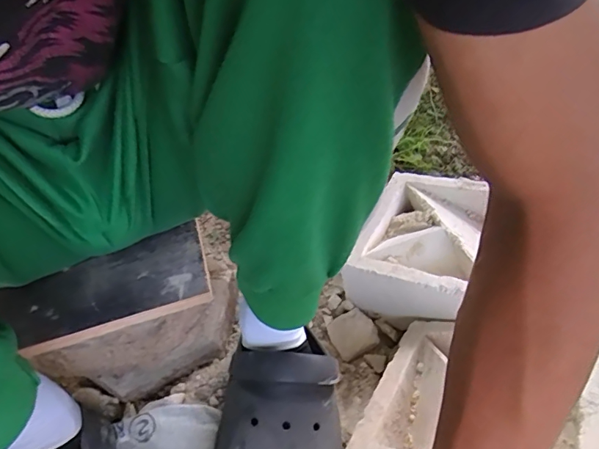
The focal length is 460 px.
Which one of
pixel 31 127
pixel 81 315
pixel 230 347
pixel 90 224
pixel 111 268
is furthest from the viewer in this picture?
pixel 230 347

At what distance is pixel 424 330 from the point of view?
522mm

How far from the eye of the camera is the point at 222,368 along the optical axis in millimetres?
525

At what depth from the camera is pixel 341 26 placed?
181 mm

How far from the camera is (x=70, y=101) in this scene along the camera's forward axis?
0.352 m

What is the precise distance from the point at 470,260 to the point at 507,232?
32.0cm

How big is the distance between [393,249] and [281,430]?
0.855ft

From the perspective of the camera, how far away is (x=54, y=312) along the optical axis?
1.530 feet

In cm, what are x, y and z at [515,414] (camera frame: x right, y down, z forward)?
(10.7, 9.4, 22.6)

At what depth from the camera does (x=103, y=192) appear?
0.377 m

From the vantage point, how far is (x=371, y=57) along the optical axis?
19.7cm

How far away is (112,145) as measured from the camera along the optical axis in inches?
14.02

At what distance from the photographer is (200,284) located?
1.559 ft

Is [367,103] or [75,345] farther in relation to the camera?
[75,345]

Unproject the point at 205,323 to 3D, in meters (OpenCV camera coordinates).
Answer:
(-0.108, 0.114, 0.529)

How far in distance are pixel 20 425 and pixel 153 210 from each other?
0.202m

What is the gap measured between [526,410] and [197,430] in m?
0.351

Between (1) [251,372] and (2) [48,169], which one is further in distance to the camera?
(1) [251,372]

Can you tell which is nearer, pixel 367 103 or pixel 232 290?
pixel 367 103

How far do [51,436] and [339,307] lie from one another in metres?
0.340

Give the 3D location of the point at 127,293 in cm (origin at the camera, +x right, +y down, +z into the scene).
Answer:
(-17.9, 7.2, 47.5)

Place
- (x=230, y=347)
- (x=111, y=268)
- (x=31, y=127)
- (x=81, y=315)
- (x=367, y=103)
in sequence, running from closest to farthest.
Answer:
1. (x=367, y=103)
2. (x=31, y=127)
3. (x=81, y=315)
4. (x=111, y=268)
5. (x=230, y=347)

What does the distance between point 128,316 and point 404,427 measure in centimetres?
29.4
